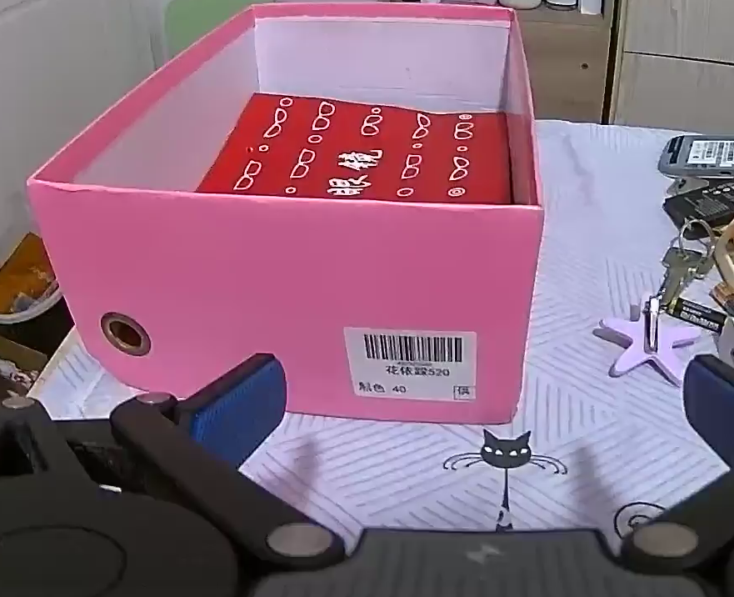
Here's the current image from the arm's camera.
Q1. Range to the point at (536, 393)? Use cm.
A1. Around 26 cm.

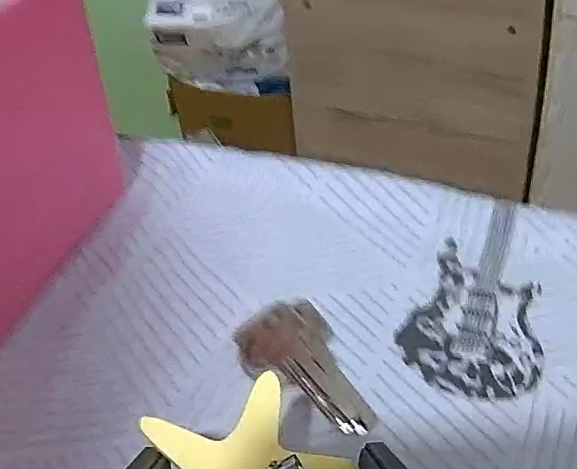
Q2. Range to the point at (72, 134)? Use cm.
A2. Around 25 cm.

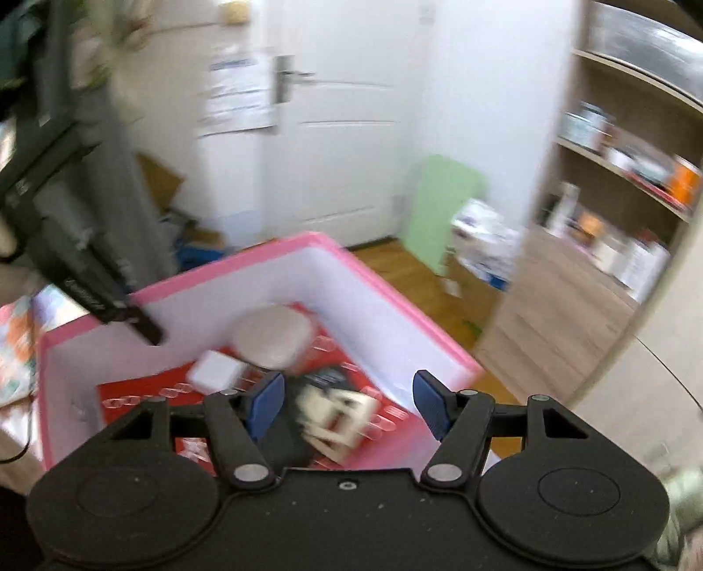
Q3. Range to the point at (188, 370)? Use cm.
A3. Around 30 cm.

